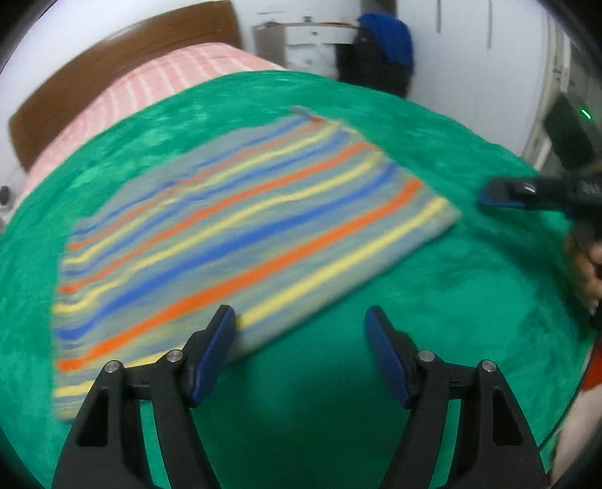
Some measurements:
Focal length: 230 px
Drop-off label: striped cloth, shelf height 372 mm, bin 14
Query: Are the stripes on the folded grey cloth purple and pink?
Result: No, the stripes on the grey cloth are blue, orange and yellow.
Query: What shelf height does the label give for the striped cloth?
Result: The label gives a shelf height of 372 mm.
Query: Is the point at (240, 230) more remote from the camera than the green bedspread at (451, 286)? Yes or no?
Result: Yes.
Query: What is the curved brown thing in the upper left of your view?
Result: It looks like the wooden headboard of a bed.
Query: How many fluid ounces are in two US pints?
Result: Two US pints make 32 US fluid ounces.
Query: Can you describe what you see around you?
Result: I see a bedroom where a striped cloth lies spread on a bed, with my two gripper fingers reaching in from below. Another dark gripper with a hand near it comes in from the right. White furniture stands in the background, with something blue and black draped near it.
